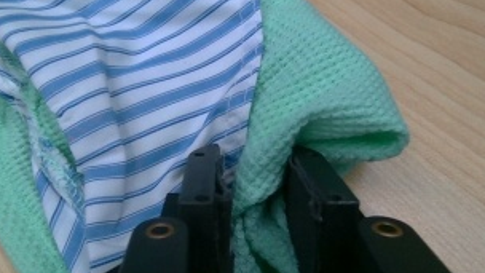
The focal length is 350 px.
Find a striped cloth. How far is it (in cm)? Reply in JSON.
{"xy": [125, 35], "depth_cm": 11.8}
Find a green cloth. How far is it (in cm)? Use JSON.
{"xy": [323, 107], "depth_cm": 8.7}
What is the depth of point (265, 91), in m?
0.10
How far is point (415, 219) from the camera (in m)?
0.11
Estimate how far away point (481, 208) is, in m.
0.11
